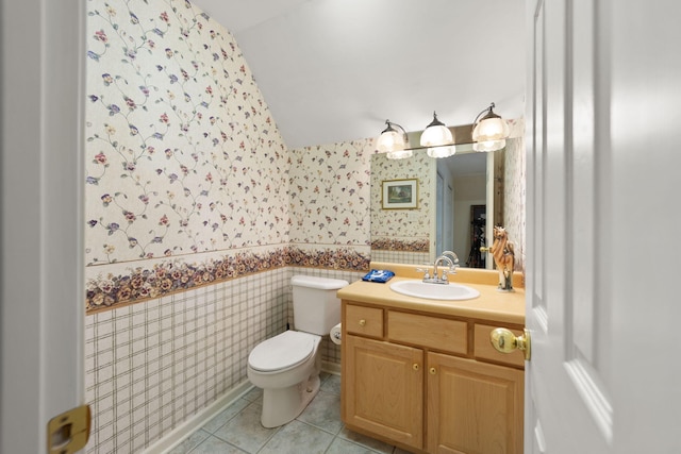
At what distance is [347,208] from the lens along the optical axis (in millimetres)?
2105

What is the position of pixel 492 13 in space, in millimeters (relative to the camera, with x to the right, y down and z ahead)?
(770, -1086, 1304)

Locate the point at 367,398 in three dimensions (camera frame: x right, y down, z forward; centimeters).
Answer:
(15, 97, 145)

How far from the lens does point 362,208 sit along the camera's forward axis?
6.73ft

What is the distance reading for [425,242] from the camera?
6.08 feet

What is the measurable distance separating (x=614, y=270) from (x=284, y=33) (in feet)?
6.52

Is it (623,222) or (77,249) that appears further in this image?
(77,249)

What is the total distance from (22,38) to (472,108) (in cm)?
193

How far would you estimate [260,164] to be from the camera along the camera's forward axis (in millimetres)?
2018

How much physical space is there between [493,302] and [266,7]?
2095 mm

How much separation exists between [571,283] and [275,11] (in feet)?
6.43

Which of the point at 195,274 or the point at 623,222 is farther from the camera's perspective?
the point at 195,274

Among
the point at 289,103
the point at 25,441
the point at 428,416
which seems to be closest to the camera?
the point at 25,441

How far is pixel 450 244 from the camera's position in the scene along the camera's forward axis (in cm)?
177

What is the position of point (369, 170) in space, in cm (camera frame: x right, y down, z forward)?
(23, -44, 201)

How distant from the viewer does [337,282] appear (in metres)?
1.98

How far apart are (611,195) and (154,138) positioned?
66.9 inches

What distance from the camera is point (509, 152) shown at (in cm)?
162

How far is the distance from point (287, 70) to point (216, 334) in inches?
73.8

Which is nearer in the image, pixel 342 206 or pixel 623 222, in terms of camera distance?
pixel 623 222

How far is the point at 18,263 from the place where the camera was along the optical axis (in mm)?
281

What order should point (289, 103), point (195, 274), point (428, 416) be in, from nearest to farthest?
point (428, 416), point (195, 274), point (289, 103)

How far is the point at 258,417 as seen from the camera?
1650mm
